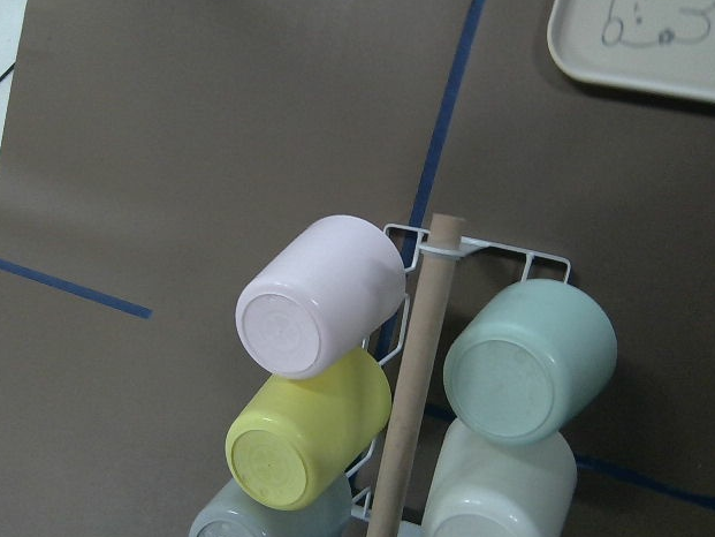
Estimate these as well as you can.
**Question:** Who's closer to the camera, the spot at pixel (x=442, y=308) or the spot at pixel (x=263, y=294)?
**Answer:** The spot at pixel (x=442, y=308)

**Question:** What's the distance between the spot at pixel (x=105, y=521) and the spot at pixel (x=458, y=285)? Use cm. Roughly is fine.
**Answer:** Approximately 39 centimeters

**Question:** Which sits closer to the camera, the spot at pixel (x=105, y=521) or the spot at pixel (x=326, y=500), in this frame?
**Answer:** The spot at pixel (x=326, y=500)

